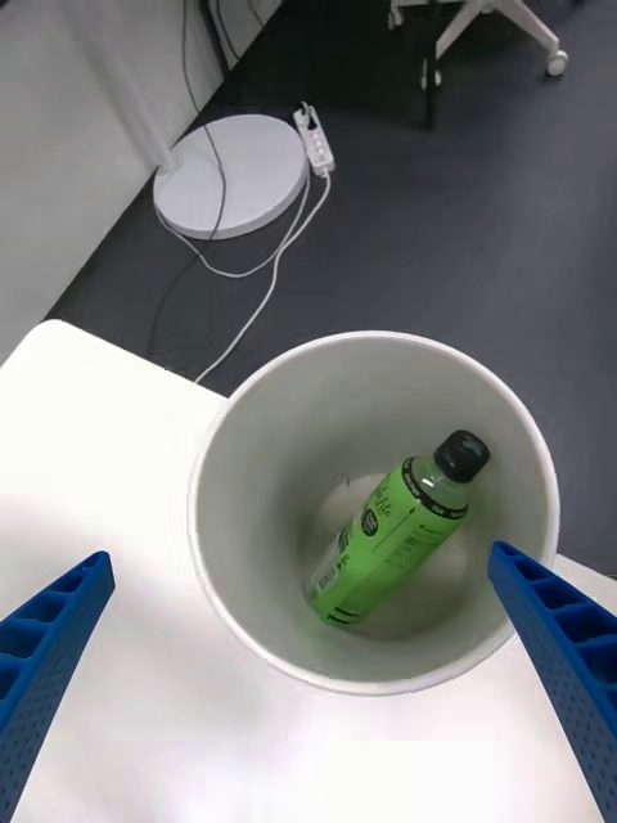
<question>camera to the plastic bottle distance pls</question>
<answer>36.2 cm</answer>
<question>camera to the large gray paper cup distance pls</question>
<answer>34.8 cm</answer>
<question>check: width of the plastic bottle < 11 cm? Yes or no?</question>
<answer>yes</answer>
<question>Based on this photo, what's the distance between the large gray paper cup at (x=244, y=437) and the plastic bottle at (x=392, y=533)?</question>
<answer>12.5 cm</answer>
